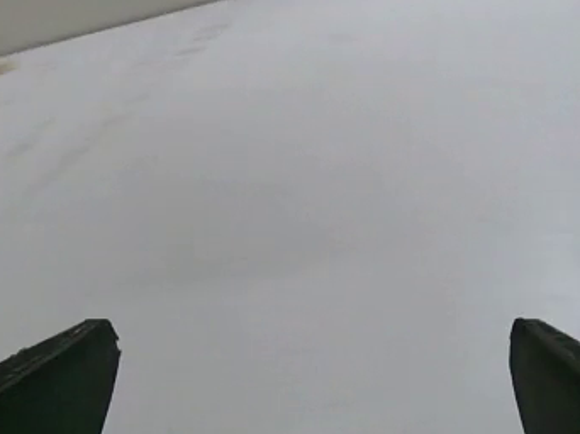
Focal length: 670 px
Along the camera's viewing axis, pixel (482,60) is 0.385m out.
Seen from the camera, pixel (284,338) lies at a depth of 0.372m.
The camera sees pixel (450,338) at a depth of 0.349m.
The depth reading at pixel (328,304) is 0.371m.
